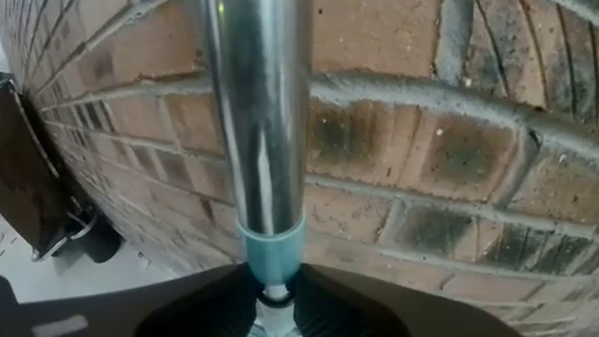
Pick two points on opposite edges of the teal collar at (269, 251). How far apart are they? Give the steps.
True size ≈ 2.8 cm
Edges: (244, 254), (303, 248)
Size in pixels = √((303 − 244)² + (254 − 248)²) = 59 px
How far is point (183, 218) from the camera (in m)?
0.280
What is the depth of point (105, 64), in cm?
15.1
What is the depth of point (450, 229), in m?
0.105
